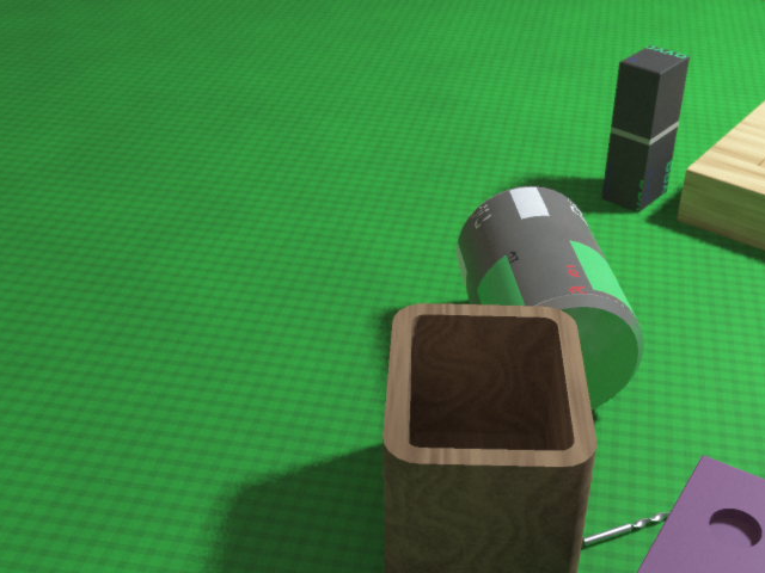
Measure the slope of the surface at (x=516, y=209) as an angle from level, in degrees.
15°
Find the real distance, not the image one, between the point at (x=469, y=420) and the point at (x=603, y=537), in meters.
0.08 m
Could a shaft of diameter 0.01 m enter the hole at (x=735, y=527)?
Yes
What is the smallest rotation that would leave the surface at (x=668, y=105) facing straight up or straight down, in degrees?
90°
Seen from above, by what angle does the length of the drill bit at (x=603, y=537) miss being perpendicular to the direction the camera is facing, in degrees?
20°
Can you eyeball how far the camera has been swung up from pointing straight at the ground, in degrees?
56°
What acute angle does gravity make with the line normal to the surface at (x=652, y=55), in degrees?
0°
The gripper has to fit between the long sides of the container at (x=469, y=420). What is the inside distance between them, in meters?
0.06 m
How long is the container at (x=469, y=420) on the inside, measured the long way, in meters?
0.08 m
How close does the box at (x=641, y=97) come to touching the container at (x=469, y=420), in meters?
0.23 m
